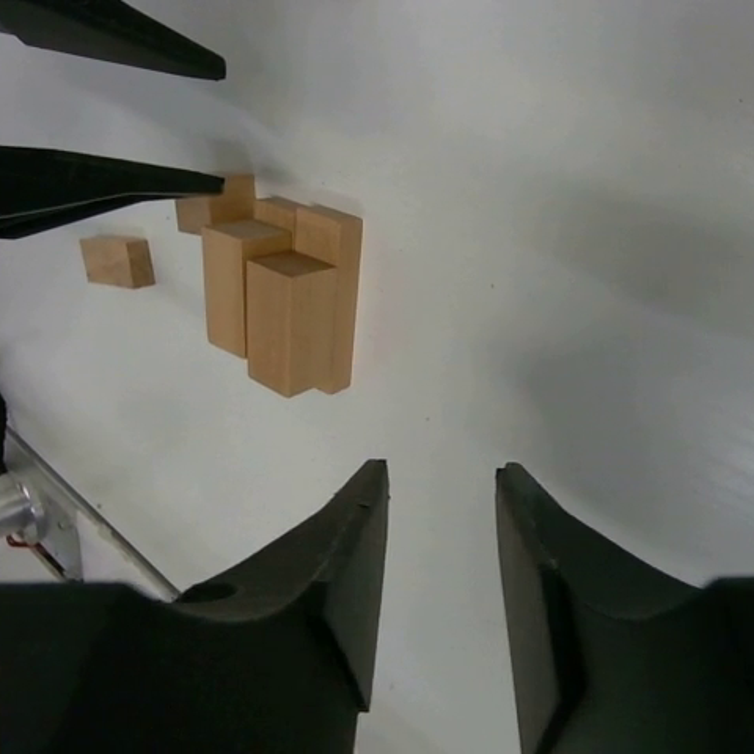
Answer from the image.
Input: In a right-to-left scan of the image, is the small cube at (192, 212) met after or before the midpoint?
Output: after
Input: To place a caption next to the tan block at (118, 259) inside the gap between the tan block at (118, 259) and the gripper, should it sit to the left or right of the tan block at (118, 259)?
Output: right
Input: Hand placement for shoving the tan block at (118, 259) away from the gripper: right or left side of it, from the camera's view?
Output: right
